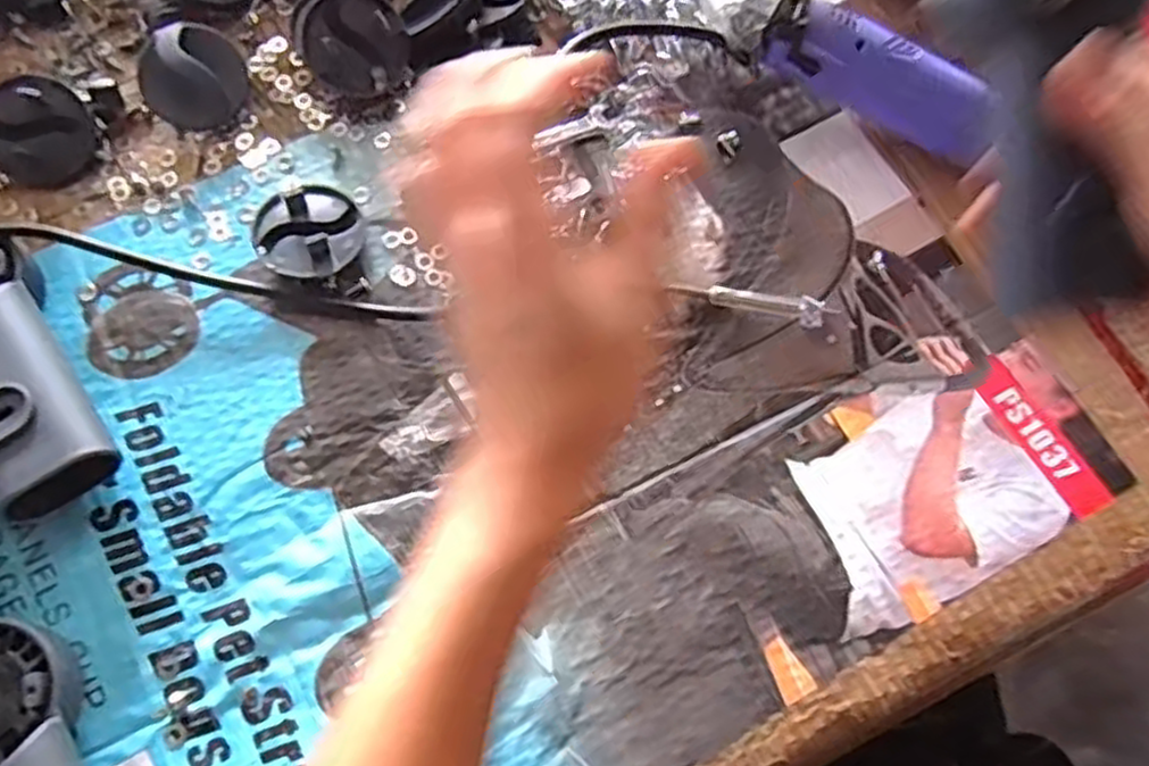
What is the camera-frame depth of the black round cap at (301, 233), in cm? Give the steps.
Edge pixels: (251, 233), (365, 233)
Actual size across the line of sight ≈ 5.9 cm
Size in pixels = 365 - 251 = 114 px
Focal length ≈ 830 px
Depth = focal length × actual size / size in pixels = 830 × 5.9 / 114 = 43.0 cm
